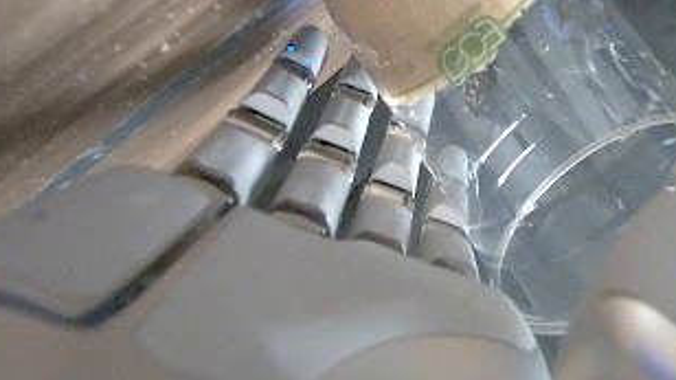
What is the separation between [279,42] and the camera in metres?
0.226

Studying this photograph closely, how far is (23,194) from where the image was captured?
0.171m

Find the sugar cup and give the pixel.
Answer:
(451, 3)

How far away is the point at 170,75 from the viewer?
170mm

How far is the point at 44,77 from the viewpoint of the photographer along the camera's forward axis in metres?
0.120

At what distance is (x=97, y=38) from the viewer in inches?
4.69

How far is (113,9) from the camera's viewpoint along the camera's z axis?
11.3 cm

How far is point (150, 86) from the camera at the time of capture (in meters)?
0.168
